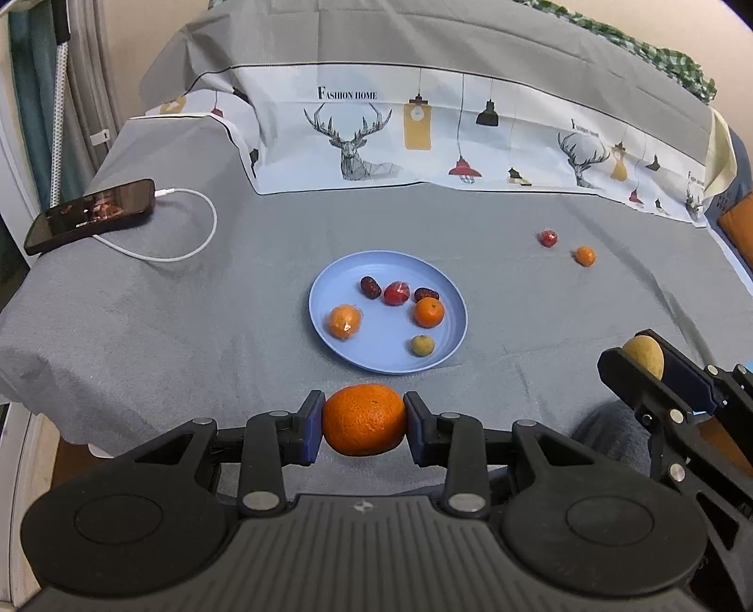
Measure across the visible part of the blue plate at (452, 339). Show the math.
Physical span ≈ 19.7 cm
Opposite edges: (309, 312), (467, 312)
Span in pixels = 467 − 309 = 158 px
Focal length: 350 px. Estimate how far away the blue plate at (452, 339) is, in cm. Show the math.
Distance = focal length × physical span ÷ span in pixels = 350 × 19.7 ÷ 158 = 43.6 cm
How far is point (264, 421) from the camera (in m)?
0.095
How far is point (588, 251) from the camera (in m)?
0.548
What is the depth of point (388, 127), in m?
0.674
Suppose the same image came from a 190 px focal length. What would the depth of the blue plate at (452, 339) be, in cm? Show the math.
Distance = focal length × physical span ÷ span in pixels = 190 × 19.7 ÷ 158 = 23.7 cm
